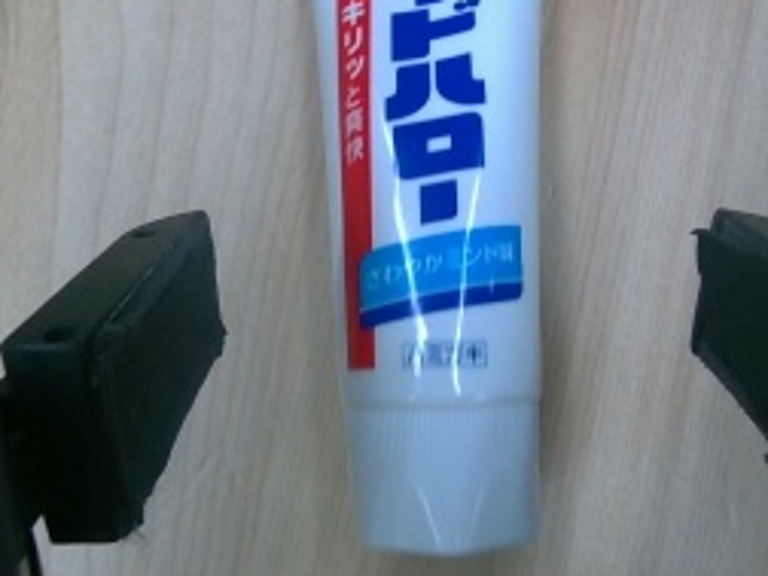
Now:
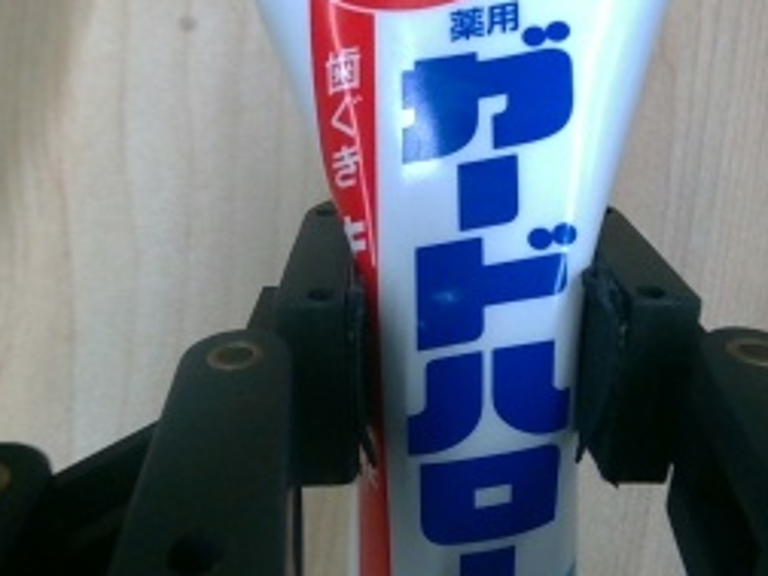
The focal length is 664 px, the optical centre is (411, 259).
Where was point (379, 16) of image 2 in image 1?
moved
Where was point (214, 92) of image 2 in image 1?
out of view
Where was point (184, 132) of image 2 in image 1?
out of view
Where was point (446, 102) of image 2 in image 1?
moved
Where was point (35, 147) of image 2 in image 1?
out of view
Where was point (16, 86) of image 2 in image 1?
out of view
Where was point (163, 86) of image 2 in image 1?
out of view
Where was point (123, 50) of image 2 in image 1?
out of view
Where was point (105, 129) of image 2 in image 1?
out of view
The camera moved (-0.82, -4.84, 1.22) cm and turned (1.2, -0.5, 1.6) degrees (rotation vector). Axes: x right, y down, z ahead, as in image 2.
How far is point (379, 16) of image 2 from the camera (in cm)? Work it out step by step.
Same point in image 1: it moved, so can't triangulate
Estimated depth ≈ 7.9 cm
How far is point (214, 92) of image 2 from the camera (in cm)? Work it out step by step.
Same point in image 1: out of view, so can't triangulate
Estimated depth ≈ 15.7 cm
